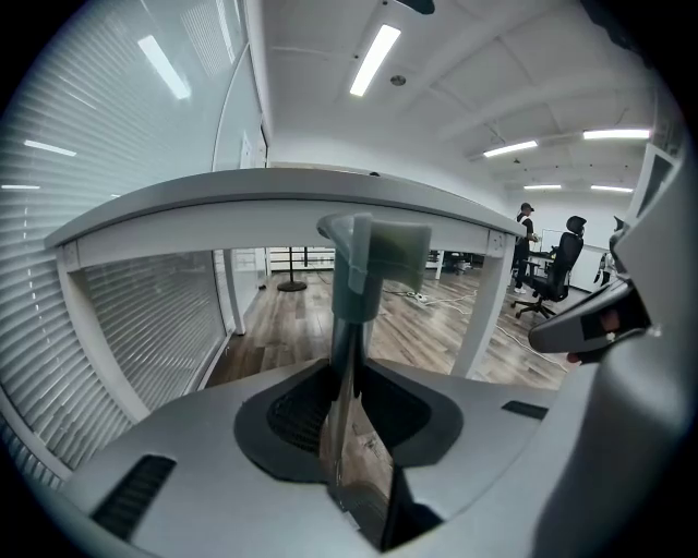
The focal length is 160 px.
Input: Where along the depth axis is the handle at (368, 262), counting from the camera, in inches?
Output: From the lens, the handle at (368, 262) is about 2.8 in away.
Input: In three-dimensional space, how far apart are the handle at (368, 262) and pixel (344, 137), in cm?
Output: Measured in 3D, the distance from the handle at (368, 262) to pixel (344, 137) is 362.7 cm.
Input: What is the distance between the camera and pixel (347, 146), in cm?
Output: The range from the camera to pixel (347, 146) is 258.8 cm.
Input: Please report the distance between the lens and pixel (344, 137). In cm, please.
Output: In camera coordinates, pixel (344, 137) has a depth of 250.6 cm.
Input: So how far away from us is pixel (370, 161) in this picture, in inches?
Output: Pixel (370, 161) lies at roughly 110.0 in from the camera.
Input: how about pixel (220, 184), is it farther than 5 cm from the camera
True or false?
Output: True
